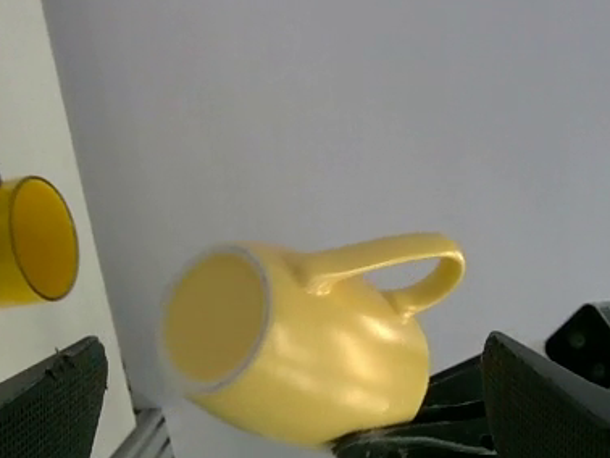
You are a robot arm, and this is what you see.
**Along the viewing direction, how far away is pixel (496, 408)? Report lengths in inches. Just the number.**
5.2

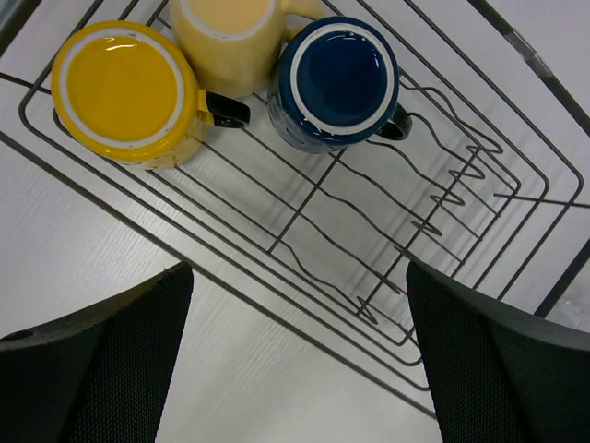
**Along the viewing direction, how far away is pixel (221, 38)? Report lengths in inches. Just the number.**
8.0

